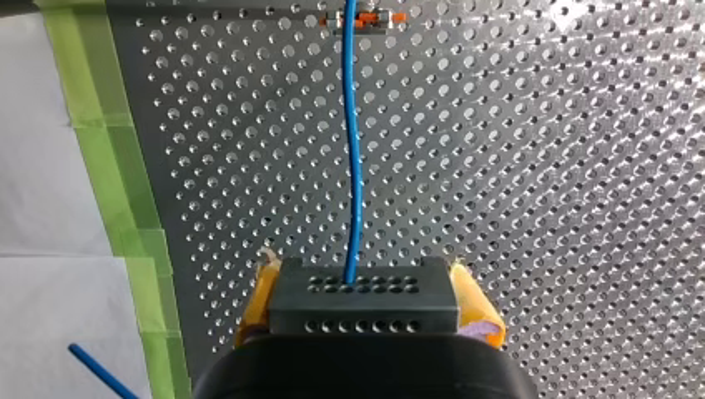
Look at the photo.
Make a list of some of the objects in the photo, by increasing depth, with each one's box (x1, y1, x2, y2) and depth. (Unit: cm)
green tape: [38, 0, 191, 399]; 38.7 cm
white paper sheet: [0, 13, 111, 256]; 43.9 cm
white paper sheet: [0, 258, 151, 399]; 48.3 cm

